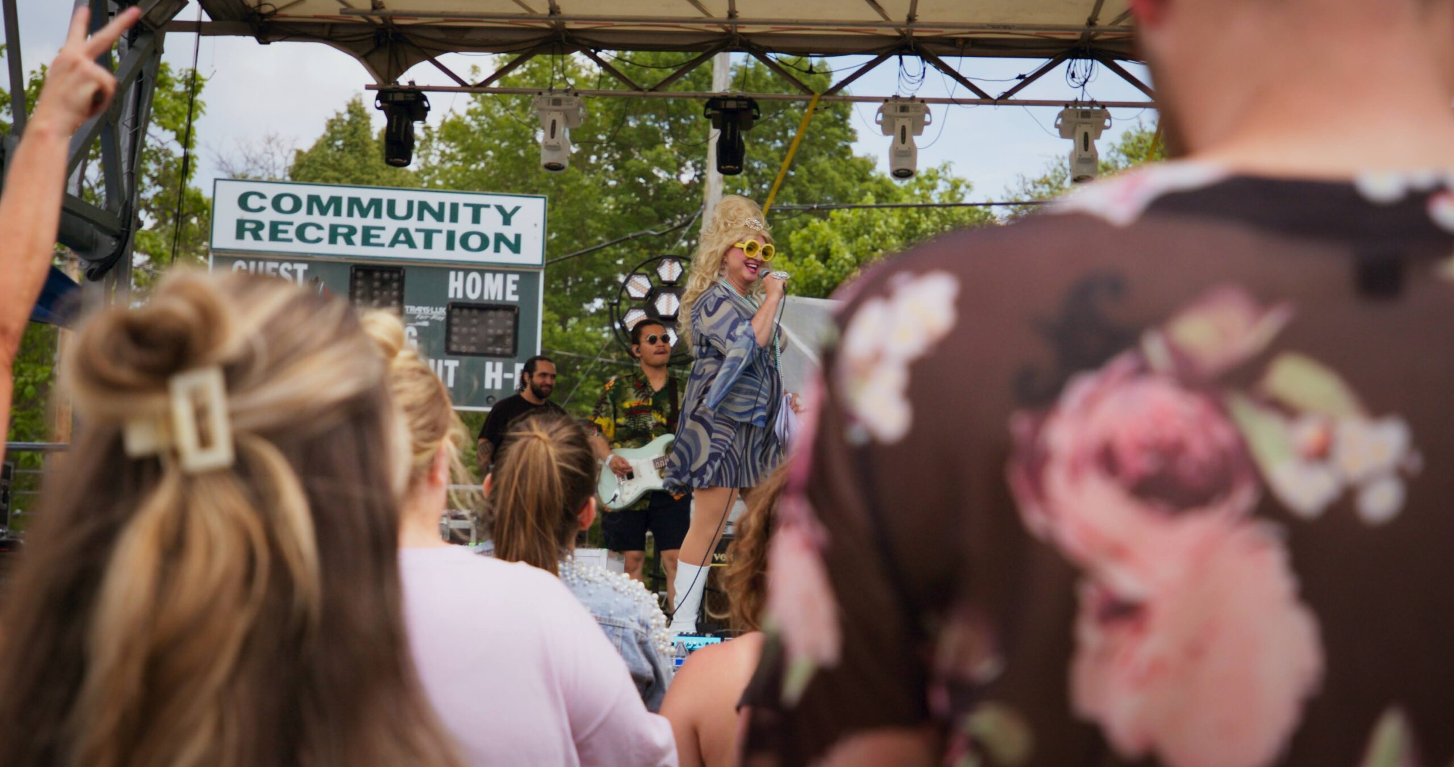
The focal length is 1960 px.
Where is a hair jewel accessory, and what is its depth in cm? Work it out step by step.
Location: (186, 424)
Opposite edges: (131, 457), (226, 393)
Span in pixels = √((226 − 131)² + (457 − 393)²) = 115 px
True span ≈ 8.4 cm
Depth = focal length × true span / span in pixels = 1960 × 8.4 / 115 = 143.2 cm
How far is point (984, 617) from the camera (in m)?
1.399
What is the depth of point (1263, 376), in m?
1.387
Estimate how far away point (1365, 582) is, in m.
1.384
